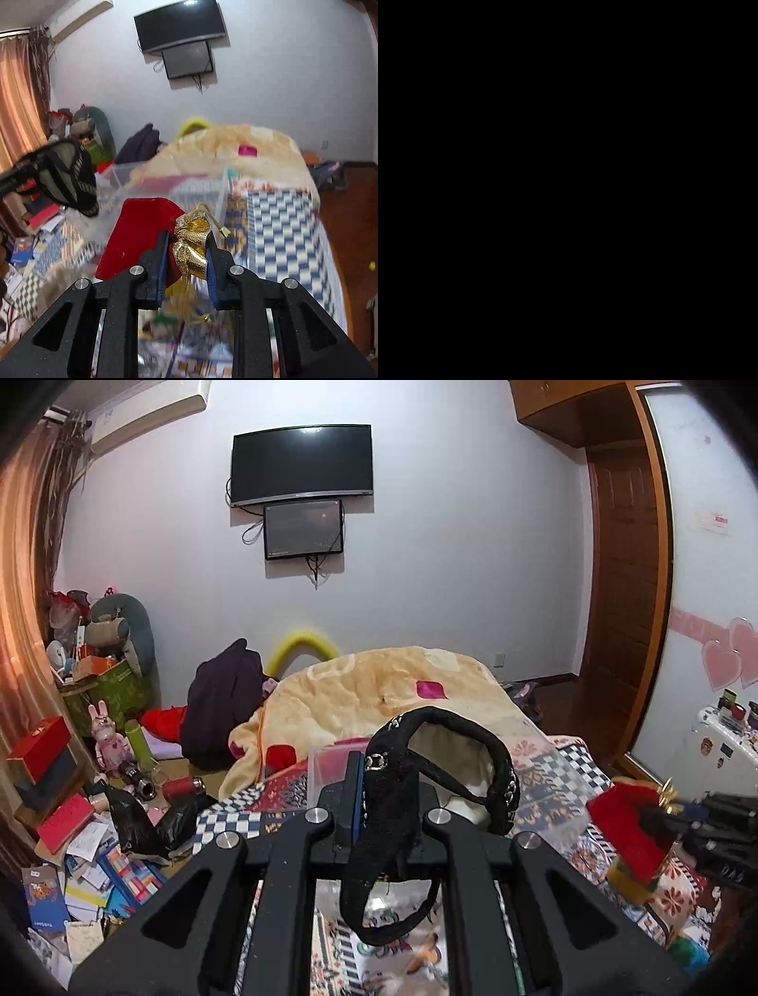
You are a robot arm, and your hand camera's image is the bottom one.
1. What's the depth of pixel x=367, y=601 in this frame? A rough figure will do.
Roughly 1.5 meters
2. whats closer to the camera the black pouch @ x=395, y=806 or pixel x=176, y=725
The black pouch @ x=395, y=806
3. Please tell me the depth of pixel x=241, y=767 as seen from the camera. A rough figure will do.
Roughly 0.6 meters
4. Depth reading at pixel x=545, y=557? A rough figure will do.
Roughly 1.7 meters
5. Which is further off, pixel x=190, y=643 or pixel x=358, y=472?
Pixel x=190, y=643
